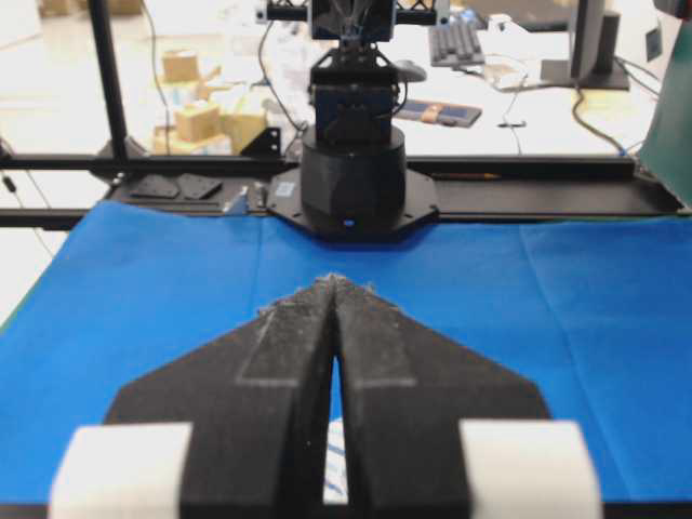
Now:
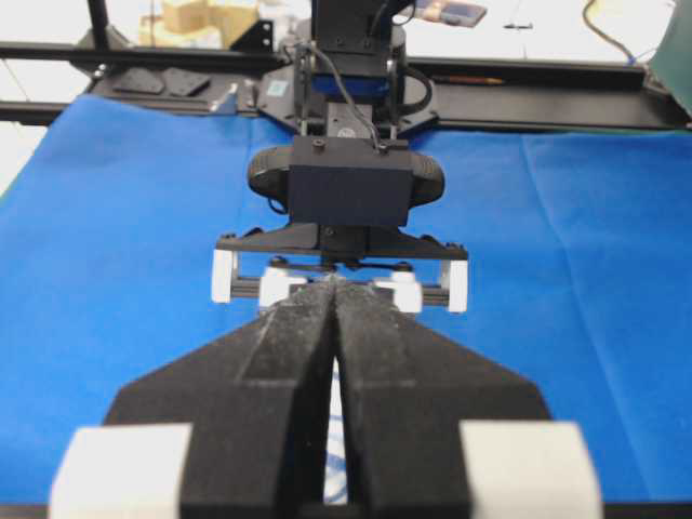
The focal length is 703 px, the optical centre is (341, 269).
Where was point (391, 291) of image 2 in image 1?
hidden
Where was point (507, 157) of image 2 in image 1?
[506, 246]
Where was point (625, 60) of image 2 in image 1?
[615, 152]
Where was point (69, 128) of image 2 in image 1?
[89, 231]
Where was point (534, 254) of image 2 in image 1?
[536, 337]
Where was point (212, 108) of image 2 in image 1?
[224, 209]
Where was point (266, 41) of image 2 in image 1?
[274, 146]
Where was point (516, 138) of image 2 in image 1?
[514, 228]
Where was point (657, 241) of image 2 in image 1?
[656, 321]
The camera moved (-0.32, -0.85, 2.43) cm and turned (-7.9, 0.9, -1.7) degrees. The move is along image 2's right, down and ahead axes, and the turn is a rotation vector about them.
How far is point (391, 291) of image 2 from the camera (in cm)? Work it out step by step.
Match in image 1: hidden, so can't triangulate
Depth by eye ≈ 42.6 cm
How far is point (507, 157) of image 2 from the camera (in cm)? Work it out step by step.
Match in image 1: (506, 246)
Lens distortion: small
Corrected for the turn = (506, 246) rotated by (7.9, -0.9, 1.7) degrees = (499, 153)
Parallax in x = 499 − 507 = -8 px, too small to triangulate
Depth by eye ≈ 73.3 cm
